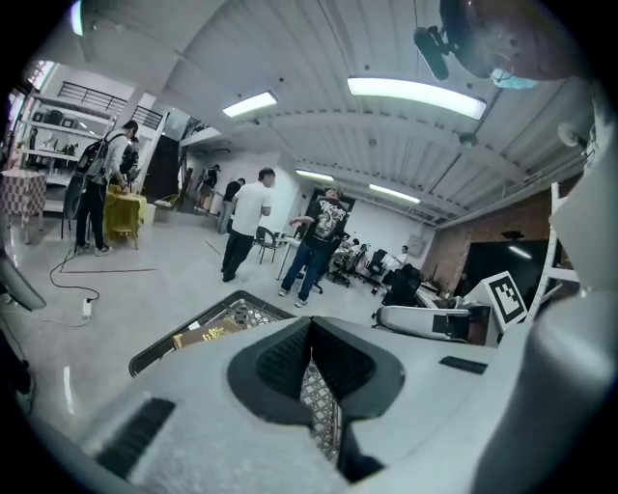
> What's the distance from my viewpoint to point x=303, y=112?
200.0 cm
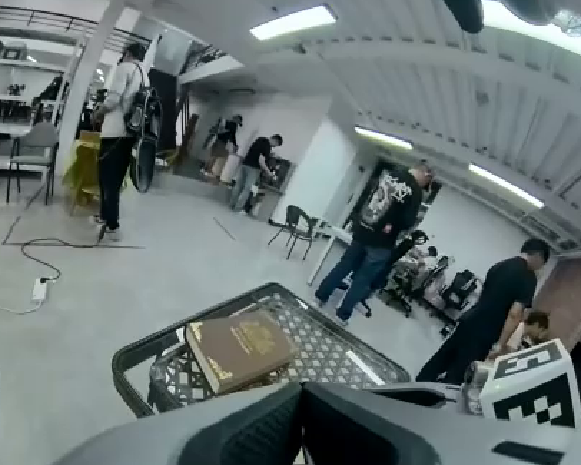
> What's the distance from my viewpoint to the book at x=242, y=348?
38.2 cm
